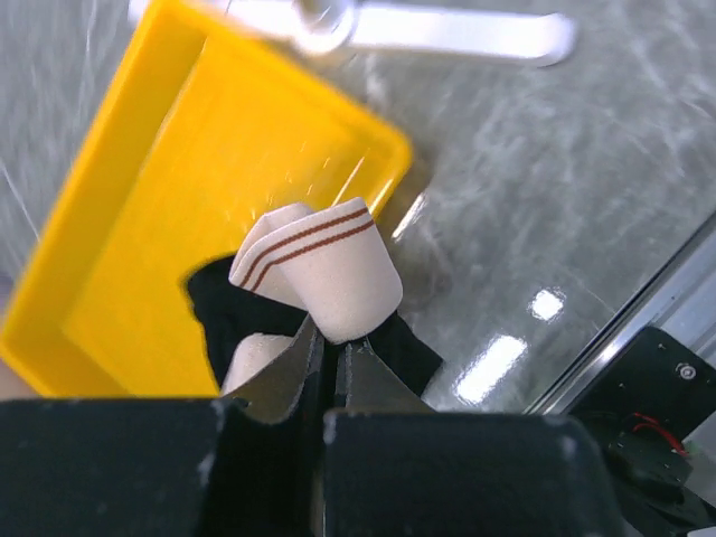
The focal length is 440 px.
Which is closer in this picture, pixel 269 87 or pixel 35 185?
pixel 269 87

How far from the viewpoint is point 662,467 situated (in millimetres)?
239

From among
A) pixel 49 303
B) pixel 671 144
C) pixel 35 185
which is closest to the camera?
pixel 671 144

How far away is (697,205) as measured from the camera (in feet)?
1.03

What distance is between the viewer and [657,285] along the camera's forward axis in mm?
322

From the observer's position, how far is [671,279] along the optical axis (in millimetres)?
318

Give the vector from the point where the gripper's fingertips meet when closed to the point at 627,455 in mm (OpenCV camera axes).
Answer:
(153, 83, 87)

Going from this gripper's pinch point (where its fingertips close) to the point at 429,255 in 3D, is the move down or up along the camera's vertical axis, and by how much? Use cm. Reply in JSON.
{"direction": "up", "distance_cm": 3.1}

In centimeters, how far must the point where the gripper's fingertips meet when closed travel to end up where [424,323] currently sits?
23.3

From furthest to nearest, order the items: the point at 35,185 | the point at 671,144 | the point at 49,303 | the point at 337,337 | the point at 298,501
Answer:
the point at 35,185
the point at 49,303
the point at 671,144
the point at 337,337
the point at 298,501

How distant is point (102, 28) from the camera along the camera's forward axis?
1.419ft

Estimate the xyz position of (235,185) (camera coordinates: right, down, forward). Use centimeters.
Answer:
(-11.2, -8.0, 40.4)

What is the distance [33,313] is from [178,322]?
13.6 cm

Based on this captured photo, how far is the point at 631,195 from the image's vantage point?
324 millimetres

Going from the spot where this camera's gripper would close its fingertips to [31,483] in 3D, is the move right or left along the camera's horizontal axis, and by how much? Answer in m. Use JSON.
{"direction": "left", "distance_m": 0.017}

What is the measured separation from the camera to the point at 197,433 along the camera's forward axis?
3.3 cm

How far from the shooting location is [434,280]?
0.37 meters

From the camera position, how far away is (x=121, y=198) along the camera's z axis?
42.5cm

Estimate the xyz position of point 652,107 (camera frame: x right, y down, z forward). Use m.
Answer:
(0.216, -0.119, 0.316)

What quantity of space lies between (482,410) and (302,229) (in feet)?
1.01

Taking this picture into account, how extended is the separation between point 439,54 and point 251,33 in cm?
16.1

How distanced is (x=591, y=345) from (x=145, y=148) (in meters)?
0.43

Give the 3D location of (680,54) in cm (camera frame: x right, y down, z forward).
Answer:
(23.1, -15.5, 30.9)

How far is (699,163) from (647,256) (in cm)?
7.4

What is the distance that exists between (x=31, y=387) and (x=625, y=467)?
499 mm

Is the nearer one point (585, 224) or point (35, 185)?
point (585, 224)

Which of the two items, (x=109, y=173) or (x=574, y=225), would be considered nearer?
(x=574, y=225)
